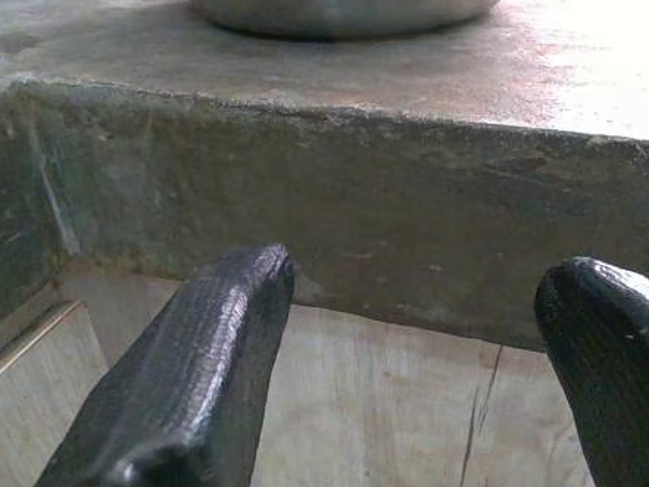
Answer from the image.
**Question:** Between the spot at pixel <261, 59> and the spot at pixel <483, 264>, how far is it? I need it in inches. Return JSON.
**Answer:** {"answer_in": 4}

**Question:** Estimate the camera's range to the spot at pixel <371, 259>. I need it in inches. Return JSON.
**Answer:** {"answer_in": 8}

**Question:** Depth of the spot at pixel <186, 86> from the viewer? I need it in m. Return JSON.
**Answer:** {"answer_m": 0.20}

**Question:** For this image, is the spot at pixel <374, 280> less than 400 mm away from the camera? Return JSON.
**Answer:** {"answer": true}

